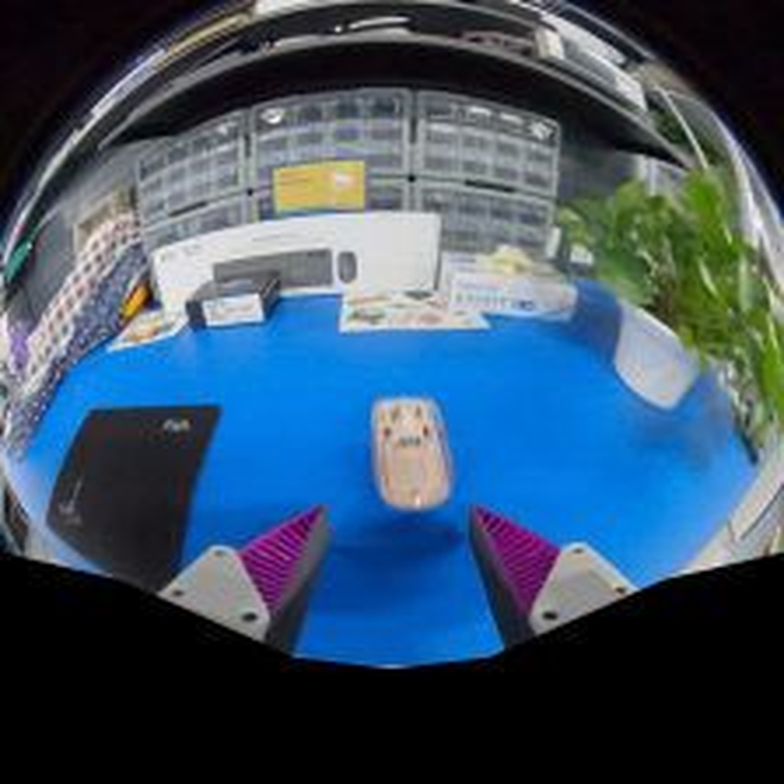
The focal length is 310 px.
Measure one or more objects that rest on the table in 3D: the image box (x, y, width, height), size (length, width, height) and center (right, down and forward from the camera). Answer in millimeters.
- beige computer mouse: [371, 399, 84, 112], [101, 61, 19], [16, 47, 239] mm

